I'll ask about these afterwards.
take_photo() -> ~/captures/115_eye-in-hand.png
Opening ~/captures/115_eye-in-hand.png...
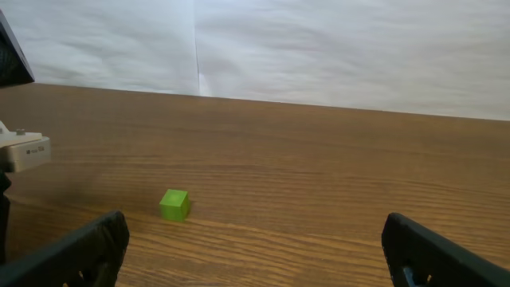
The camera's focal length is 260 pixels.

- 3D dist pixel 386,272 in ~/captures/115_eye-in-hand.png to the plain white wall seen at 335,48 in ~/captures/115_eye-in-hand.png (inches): 17.6
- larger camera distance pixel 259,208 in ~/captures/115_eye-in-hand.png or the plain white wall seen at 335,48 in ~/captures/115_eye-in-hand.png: plain white wall seen at 335,48 in ~/captures/115_eye-in-hand.png
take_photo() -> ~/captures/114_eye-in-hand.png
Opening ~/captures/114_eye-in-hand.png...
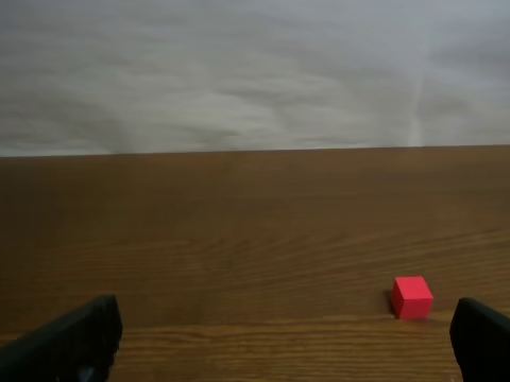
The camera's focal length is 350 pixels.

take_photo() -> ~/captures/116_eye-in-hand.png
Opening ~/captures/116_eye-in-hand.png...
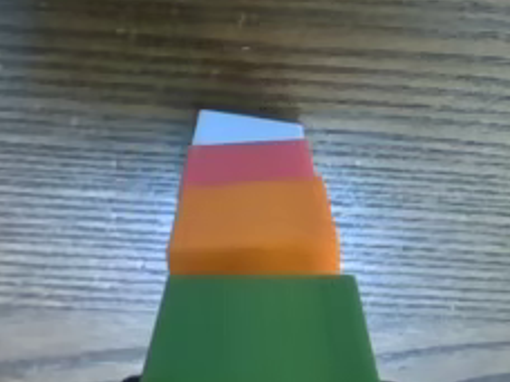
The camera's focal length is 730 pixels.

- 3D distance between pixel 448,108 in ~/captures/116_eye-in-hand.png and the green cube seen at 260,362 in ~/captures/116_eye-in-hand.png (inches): 4.6
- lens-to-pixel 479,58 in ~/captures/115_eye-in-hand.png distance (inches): 20.6
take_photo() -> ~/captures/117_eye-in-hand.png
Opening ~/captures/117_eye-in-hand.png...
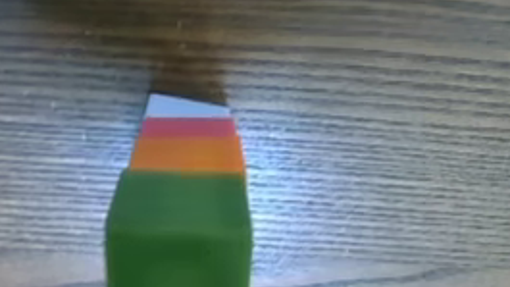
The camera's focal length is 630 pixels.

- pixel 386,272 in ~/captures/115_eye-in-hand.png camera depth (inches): 10.5
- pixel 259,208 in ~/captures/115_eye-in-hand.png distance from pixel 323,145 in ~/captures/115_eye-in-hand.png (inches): 7.7
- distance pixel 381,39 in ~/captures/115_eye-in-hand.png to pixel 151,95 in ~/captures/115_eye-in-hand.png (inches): 21.3
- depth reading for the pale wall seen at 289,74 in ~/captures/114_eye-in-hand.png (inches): 23.0
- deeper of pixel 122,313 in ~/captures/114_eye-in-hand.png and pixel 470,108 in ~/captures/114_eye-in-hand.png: pixel 470,108 in ~/captures/114_eye-in-hand.png
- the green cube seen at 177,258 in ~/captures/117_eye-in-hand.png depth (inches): 4.3
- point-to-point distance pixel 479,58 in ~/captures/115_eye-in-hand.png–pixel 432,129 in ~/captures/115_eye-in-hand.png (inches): 6.6
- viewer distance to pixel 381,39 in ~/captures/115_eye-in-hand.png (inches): 21.0
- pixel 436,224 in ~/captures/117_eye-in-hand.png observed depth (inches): 8.9
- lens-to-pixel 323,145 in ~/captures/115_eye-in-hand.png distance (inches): 18.5
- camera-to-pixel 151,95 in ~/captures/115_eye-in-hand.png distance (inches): 25.6
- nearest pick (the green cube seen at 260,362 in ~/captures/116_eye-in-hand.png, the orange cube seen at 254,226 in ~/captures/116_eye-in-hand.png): green cube
